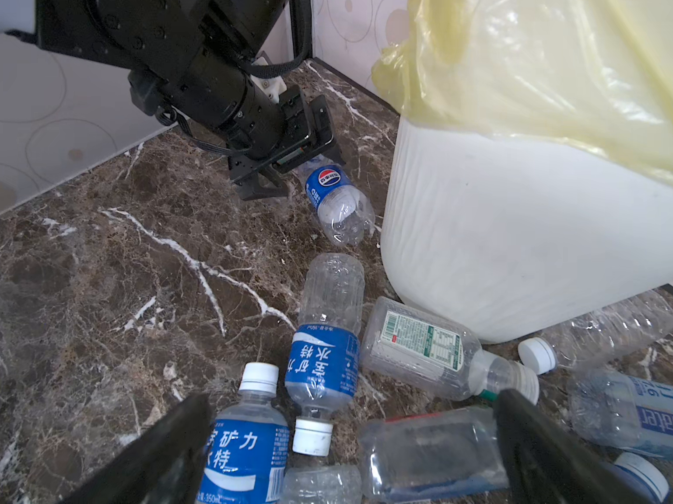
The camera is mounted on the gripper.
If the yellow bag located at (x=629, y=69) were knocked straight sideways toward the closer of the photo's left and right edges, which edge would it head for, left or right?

right

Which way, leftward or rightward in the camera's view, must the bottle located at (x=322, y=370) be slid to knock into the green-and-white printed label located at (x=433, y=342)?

rightward

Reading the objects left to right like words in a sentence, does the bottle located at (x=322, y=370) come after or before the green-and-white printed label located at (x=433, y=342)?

before

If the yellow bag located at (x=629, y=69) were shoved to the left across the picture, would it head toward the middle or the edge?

the middle

